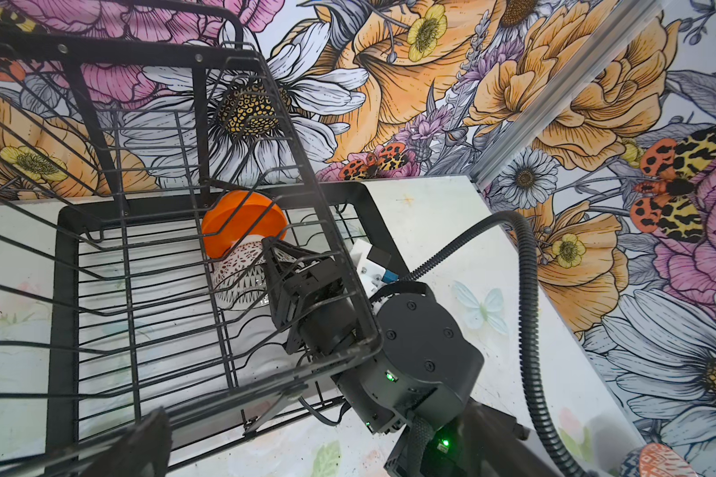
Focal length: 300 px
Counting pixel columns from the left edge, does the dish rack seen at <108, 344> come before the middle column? yes
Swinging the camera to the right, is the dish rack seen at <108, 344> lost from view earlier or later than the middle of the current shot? earlier
